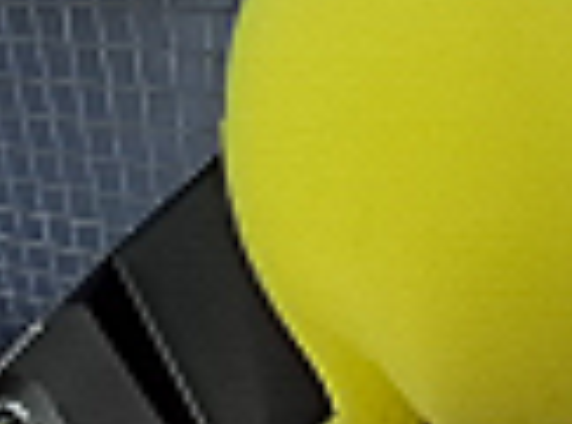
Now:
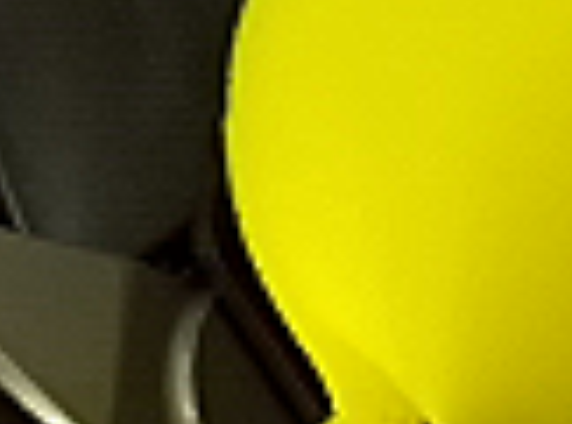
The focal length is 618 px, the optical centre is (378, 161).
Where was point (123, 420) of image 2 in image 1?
out of view
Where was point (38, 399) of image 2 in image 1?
out of view
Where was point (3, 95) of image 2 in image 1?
[188, 347]
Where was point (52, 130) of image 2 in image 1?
[228, 373]
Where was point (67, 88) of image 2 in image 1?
[237, 346]
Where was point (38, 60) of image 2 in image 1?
[213, 325]
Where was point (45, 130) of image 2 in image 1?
[223, 373]
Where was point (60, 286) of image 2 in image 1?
out of view
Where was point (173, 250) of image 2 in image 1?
out of view
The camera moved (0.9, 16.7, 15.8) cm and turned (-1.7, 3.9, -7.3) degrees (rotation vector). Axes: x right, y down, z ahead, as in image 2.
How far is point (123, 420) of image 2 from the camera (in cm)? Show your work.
Match in image 1: out of view, so can't triangulate
Depth by eye ≈ 21.4 cm
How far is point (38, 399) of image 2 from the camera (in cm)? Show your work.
Match in image 1: out of view, so can't triangulate
Depth by eye ≈ 20.1 cm
